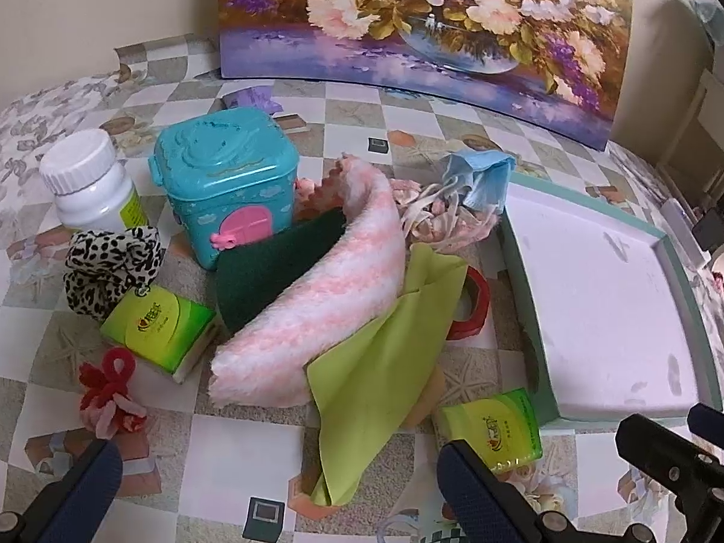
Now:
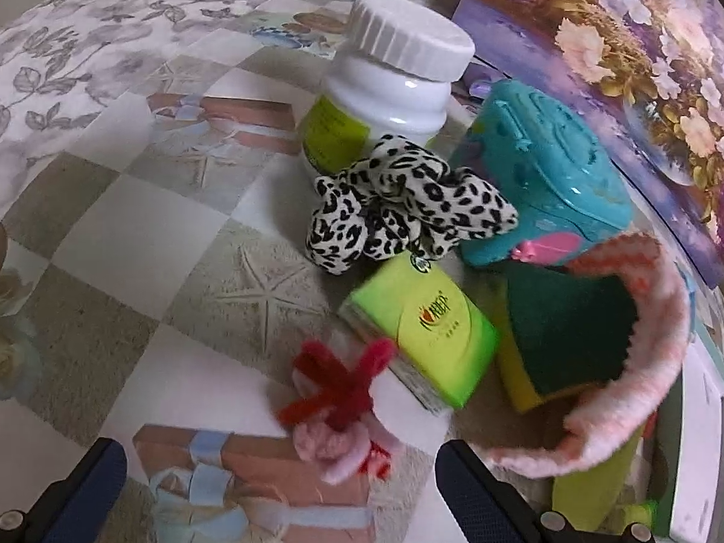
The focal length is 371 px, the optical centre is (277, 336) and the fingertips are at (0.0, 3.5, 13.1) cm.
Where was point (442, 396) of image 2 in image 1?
[164, 369]
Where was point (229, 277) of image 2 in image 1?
[55, 346]
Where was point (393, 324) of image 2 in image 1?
[122, 337]
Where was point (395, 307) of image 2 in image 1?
[122, 326]
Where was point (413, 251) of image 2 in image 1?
[134, 286]
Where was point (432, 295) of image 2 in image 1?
[148, 308]
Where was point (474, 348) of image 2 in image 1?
[181, 329]
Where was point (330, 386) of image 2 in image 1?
[93, 385]
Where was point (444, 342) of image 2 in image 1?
[155, 335]
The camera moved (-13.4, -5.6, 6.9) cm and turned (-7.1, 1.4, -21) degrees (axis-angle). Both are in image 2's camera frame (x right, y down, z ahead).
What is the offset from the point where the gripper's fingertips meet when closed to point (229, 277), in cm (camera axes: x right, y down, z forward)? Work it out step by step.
In image 1: (55, 346)
Lens distortion: too large to triangulate
Depth by eye ~ 15.9 cm
Right of the camera = (x - centre x) * depth / focal length = (229 - 277) * 15.9 / 371 = -2.1 cm
Down from the camera = (y - centre y) * depth / focal length = (277 - 336) * 15.9 / 371 = -2.5 cm
Offset = (right, down, depth) - fingertips = (-2.1, -2.5, 15.9) - (0.0, 3.5, 13.1) = (-2.1, -6.0, 2.8) cm
Would the fingertips close on that exact spot? no
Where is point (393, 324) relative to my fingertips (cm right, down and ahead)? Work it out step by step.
In image 1: (122, 337)
Lens distortion: small
With the camera's turn undone = (122, 337) rotated by (7.1, -1.4, 21) degrees = (127, 233)
Disparity in x = 127 - 393 = -266 px
Pixels from centre = 127 - 277 = -150 px
Depth = (focal length * move right - pixels from centre * move ahead) / disparity = (371 * (-13.4) - (-150) * 6.9) / (-266) = (-4971.4 - (-1035)) / (-266) = -3936.4 / (-266) = 14.8 cm
Right of the camera ~ 4.8 cm
Down from the camera ~ -0.5 cm
Offset = (right, down, depth) - fingertips = (4.8, -0.5, 14.8) - (0.0, 3.5, 13.1) = (4.8, -4.0, 1.7) cm
Would the fingertips close on that exact spot? no
